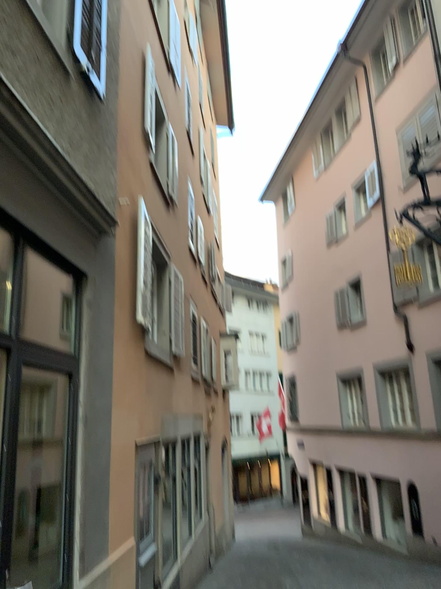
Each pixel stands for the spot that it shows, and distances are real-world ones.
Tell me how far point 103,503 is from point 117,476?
347 millimetres

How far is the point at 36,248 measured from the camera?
3092 millimetres

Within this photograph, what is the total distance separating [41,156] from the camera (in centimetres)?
301

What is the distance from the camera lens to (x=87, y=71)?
4098mm

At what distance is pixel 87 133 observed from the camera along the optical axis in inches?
161

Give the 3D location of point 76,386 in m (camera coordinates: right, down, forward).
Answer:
(-1.08, 0.69, 3.65)

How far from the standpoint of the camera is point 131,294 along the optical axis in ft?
16.2

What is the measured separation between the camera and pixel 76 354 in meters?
3.65

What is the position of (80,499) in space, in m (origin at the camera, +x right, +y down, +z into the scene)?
(-1.02, 1.49, 3.56)

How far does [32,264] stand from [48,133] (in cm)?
87

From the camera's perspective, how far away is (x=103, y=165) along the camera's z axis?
4.45m

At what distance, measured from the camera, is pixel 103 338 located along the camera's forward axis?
4148mm

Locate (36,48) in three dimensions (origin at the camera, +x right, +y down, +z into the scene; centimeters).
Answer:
(-119, -157, 317)

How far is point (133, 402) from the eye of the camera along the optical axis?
16.0 ft
